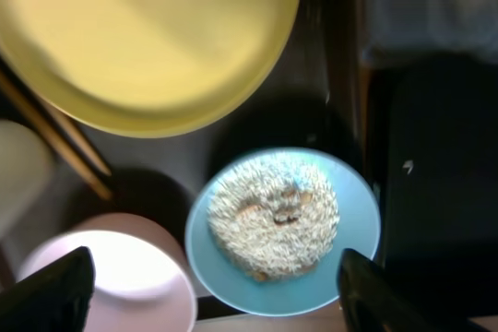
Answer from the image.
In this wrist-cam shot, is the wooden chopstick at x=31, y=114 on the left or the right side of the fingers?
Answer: left
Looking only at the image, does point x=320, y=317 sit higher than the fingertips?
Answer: no
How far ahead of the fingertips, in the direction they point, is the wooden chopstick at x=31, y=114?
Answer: approximately 13.5 centimetres
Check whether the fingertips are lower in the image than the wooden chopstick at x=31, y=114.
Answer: yes
